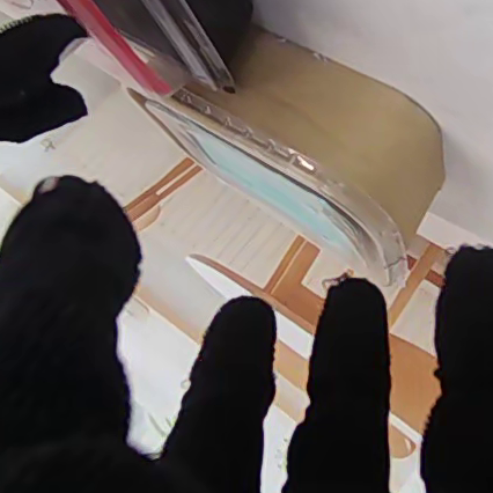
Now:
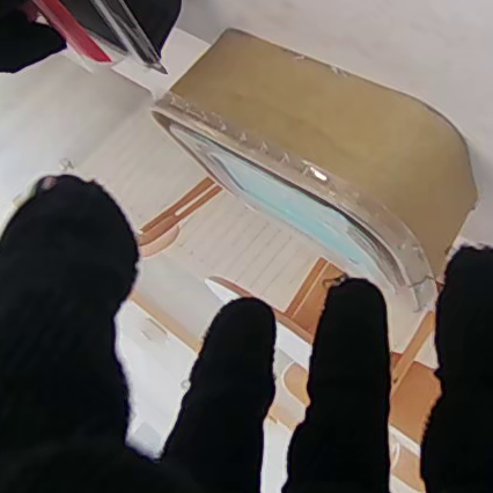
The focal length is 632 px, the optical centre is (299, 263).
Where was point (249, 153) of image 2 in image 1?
[233, 138]
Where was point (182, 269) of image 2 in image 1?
[164, 247]
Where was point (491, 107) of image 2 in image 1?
[454, 88]
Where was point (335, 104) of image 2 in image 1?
[309, 86]
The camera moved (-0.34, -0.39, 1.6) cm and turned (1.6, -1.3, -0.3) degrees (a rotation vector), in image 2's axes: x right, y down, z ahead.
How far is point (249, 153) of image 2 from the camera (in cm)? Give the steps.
Match in image 1: (233, 138)
Lens distortion: small
With the camera's turn undone = (233, 138) rotated by (-1.6, 1.3, 0.3) degrees = (248, 156)
Parallax in y = 156 - 153 = 3 px, too small to triangulate
Estimated depth ≈ 27.1 cm
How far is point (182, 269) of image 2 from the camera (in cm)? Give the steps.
Match in image 1: (164, 247)
Lens distortion: small
With the camera's turn undone = (164, 247) rotated by (-1.6, 1.3, 0.3) degrees = (179, 264)
Parallax in y = 264 - 269 = -5 px, too small to triangulate
Estimated depth ≈ 58.5 cm
